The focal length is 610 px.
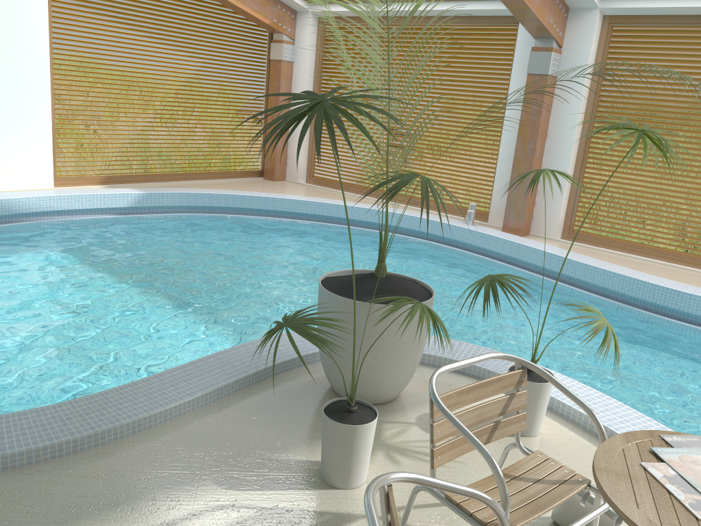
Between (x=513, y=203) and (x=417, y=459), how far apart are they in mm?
6191

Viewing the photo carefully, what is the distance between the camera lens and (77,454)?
107 inches

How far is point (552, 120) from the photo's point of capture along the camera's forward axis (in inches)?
328

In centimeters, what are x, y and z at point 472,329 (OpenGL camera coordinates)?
(110, -60, -550)

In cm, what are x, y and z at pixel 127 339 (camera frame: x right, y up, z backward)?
(-168, -58, -459)

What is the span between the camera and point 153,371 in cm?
412

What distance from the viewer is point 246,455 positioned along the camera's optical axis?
2843 mm

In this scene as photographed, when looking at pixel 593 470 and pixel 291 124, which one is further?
pixel 291 124

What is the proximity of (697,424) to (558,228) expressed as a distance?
4706 mm

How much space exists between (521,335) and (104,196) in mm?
5905

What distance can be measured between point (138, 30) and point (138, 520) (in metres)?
8.90

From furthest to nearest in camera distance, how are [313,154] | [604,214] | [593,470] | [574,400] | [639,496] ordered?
[604,214]
[313,154]
[574,400]
[593,470]
[639,496]

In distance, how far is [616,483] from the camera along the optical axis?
1.64 metres

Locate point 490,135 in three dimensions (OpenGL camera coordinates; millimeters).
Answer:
(2174, 1982, -9427)

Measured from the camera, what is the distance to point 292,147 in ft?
37.6

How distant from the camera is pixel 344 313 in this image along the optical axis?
10.5 feet

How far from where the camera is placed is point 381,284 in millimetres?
3318

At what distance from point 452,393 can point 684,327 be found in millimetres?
4991

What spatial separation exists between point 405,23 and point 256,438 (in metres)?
2.03

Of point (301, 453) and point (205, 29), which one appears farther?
point (205, 29)

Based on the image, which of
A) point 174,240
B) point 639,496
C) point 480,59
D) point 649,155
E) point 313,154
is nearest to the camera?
point 639,496

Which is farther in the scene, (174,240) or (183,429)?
(174,240)

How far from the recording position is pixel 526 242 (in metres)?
7.86
